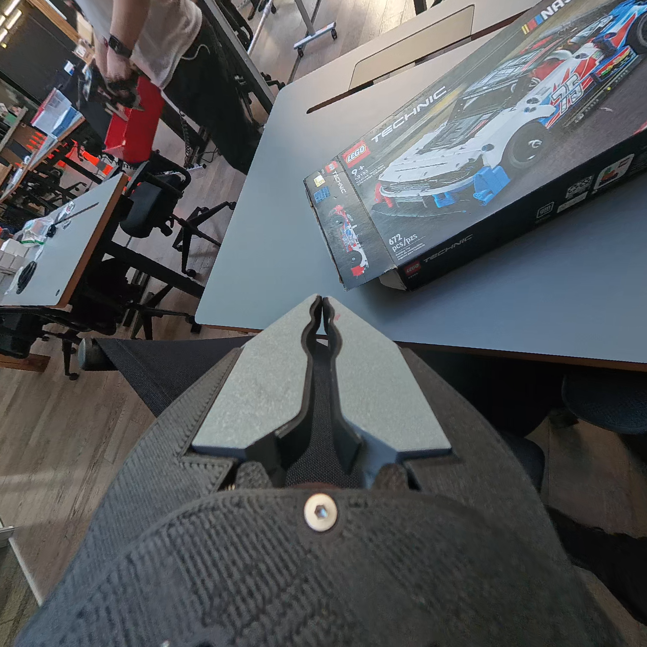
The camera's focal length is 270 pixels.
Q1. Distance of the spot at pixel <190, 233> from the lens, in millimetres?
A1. 2058 mm

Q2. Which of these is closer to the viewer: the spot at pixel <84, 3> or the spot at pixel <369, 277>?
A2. the spot at pixel <369, 277>

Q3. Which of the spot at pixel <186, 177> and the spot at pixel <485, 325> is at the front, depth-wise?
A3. the spot at pixel <485, 325>

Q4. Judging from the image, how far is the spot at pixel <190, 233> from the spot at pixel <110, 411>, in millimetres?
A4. 1524 mm

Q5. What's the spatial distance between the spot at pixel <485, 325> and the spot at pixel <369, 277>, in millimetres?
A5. 150 mm

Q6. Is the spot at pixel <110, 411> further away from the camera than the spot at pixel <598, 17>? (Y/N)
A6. Y

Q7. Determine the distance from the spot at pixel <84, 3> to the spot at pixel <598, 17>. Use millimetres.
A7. 1501 mm

